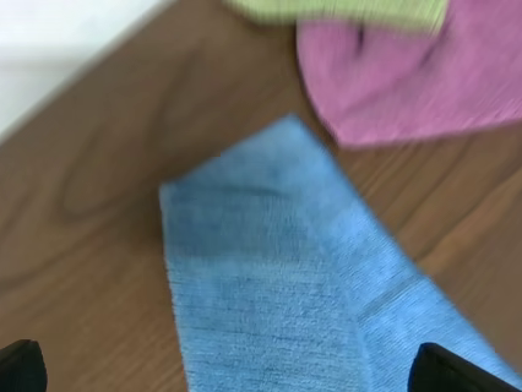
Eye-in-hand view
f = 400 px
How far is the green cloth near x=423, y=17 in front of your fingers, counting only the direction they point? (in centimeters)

27.0 cm

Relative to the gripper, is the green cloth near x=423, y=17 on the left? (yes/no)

no

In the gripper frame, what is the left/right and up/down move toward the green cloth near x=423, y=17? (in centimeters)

right: 15.3 cm; up: 7.9 cm

